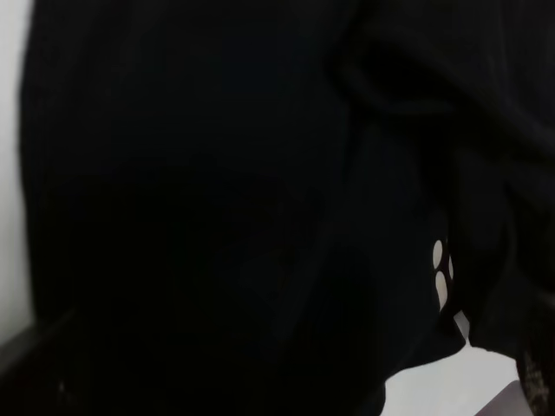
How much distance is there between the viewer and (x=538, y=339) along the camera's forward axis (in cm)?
11.5

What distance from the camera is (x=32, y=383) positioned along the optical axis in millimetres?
100

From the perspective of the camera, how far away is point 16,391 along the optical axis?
0.095m

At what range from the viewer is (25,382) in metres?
0.098

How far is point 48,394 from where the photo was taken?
4.22 inches

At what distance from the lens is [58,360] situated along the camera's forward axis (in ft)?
0.360

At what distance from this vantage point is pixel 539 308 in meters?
0.119

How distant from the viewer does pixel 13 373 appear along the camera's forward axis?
94mm

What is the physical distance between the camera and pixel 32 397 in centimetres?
10.0
